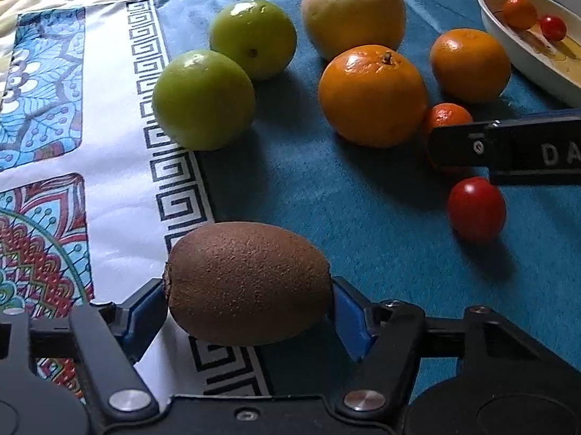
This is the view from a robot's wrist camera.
For the blue cloth near (x=569, y=272) to get to the small orange mandarin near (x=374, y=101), it must be dragged across the image to the left.
If the kiwi were picked up and set down at the blue cloth near (x=569, y=272), it would have traveled across the image to the right.
For the small orange mandarin versus the kiwi in the camera frame, the vertical direction is up.
